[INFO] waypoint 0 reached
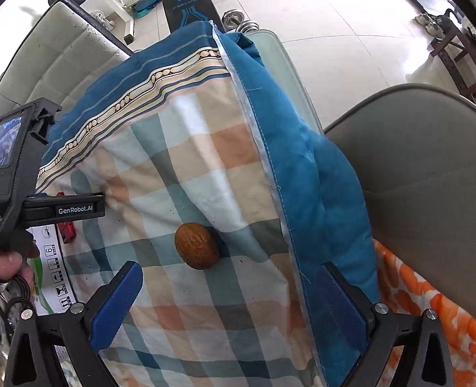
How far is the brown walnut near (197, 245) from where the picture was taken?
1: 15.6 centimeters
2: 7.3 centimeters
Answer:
1
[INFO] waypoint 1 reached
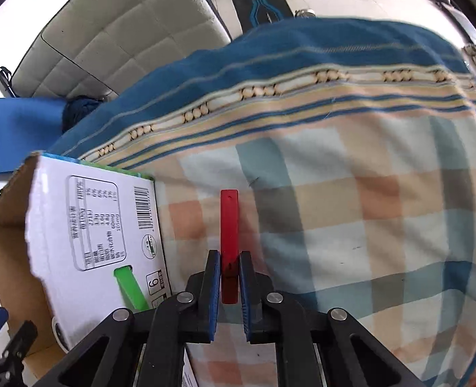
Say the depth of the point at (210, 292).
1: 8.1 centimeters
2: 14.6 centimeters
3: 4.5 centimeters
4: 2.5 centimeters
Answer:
1
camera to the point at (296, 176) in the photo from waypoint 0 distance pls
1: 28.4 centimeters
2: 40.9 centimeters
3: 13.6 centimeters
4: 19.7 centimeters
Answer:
3
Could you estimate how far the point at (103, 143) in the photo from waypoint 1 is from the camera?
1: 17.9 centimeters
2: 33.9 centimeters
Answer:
1
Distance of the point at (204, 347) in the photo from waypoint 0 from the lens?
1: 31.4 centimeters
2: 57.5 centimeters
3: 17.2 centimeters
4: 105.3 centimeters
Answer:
3
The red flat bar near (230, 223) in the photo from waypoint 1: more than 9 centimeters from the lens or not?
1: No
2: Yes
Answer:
2
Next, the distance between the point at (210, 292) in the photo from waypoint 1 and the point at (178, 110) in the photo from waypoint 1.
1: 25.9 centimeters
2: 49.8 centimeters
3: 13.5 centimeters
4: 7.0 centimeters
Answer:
3
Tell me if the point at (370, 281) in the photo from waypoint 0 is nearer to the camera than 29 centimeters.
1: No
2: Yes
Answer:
2
